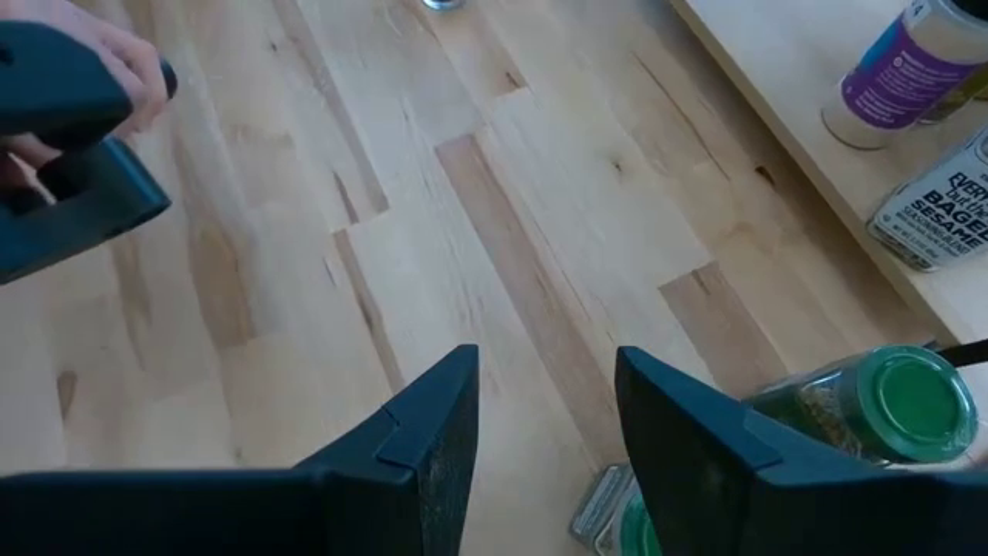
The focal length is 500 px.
Prompt: Based on the hand-eye camera, up or down to aim at the spice jar at (883,403)?
Response: Down

Prompt: Does the spice jar at (883,403) appear on the left or right relative to the tool tip?
Response: Right

Prompt: If we only count the gripper's forward direction, how far is the spice jar at (883,403) from the fingertips? [centimeters]
Response: Approx. 6.4 centimeters

